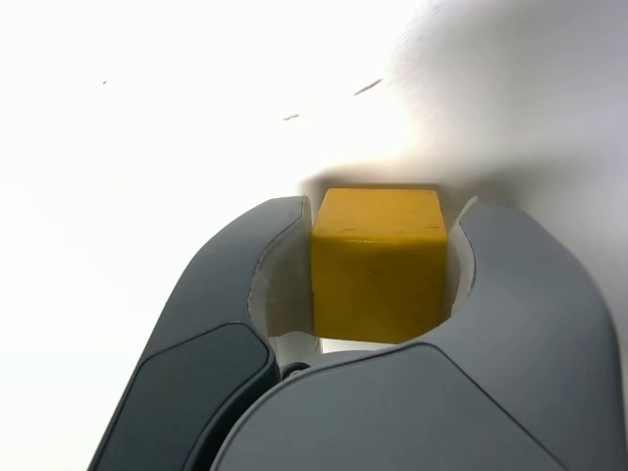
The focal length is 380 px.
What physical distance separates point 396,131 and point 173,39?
0.092m

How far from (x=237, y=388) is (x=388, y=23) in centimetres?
12.3

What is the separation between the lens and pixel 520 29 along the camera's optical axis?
12.2 centimetres

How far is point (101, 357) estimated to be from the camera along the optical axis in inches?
9.61

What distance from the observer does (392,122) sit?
14.3cm

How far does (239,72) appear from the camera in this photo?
0.145 m

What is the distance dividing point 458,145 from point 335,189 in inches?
1.92

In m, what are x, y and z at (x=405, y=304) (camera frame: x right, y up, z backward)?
(0.029, -0.021, -0.119)

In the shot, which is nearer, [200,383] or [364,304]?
[200,383]

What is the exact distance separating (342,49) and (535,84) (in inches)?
2.62

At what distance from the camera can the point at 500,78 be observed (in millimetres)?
129

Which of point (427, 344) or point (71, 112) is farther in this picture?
point (71, 112)

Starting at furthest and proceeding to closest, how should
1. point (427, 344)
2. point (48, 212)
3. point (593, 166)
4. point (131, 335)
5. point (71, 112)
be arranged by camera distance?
point (131, 335) > point (48, 212) > point (71, 112) > point (593, 166) > point (427, 344)

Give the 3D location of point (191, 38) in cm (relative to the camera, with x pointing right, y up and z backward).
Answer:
(-4.5, 7.4, -14.3)

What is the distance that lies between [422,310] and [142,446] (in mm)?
86

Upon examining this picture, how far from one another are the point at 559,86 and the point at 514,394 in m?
0.116

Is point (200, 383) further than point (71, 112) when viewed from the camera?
No

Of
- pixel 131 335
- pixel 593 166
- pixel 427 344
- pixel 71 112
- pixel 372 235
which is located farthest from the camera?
pixel 131 335

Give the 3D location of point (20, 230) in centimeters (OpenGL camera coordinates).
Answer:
(-15.8, 0.3, -20.6)

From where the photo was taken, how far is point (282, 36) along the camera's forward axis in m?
0.137

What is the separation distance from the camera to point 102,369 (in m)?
0.249

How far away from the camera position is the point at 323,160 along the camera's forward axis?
15.5 centimetres

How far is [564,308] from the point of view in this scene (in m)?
0.067
